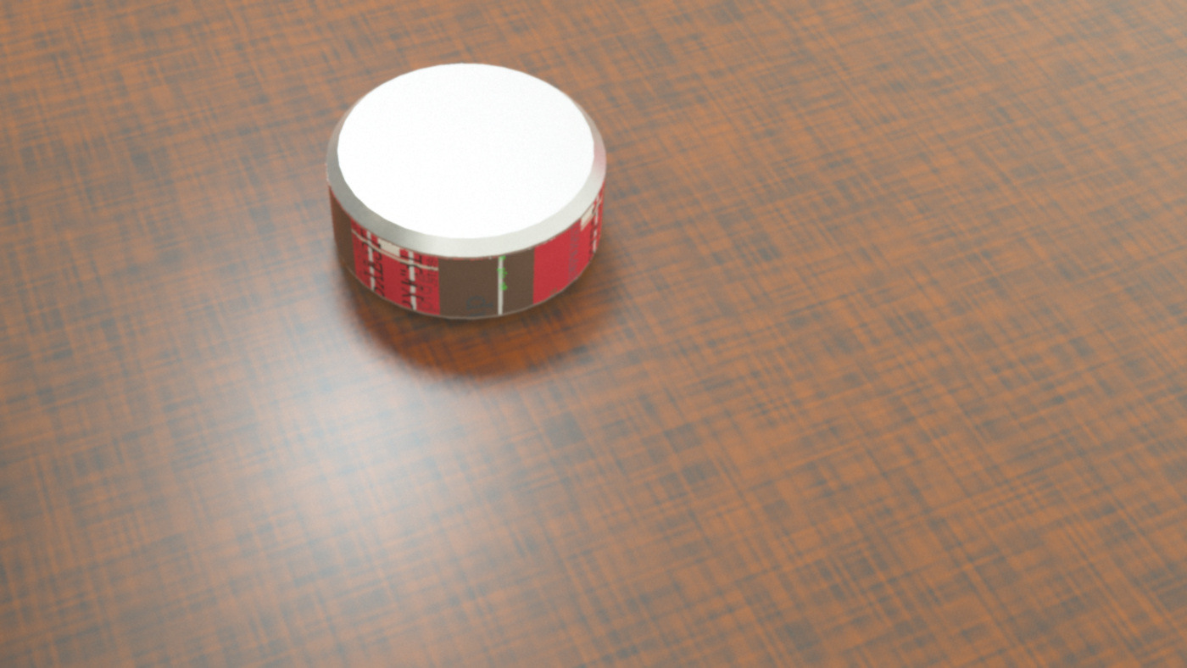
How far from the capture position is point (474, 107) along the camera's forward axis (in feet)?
1.64

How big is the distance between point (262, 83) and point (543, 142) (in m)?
0.12

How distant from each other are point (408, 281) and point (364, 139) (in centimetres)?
4.7

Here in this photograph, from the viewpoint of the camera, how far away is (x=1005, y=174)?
544 millimetres

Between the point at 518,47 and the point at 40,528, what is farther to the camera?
the point at 518,47

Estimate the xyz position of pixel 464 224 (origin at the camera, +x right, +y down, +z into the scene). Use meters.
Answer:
(-0.037, -0.032, 0.467)

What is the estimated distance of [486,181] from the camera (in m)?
0.48

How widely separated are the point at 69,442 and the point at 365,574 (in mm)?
96

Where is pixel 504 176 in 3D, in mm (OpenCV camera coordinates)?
(-26, -47, 481)

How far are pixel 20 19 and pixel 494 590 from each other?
11.44 inches

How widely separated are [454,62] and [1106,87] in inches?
9.13

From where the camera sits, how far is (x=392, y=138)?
19.26 inches

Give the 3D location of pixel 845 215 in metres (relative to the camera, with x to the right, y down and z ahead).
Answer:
(0.082, -0.039, 0.527)

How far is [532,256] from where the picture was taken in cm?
47.1

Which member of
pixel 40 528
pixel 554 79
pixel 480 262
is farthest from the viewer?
pixel 554 79

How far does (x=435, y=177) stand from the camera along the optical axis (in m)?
0.48

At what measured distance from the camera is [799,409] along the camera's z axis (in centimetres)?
47.3

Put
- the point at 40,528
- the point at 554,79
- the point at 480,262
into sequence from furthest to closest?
1. the point at 554,79
2. the point at 480,262
3. the point at 40,528

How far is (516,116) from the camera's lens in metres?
0.50

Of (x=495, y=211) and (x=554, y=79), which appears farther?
(x=554, y=79)

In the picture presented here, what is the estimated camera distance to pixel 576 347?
1.589 feet

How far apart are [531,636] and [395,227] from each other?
0.13 meters

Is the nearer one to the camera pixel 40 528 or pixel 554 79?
pixel 40 528
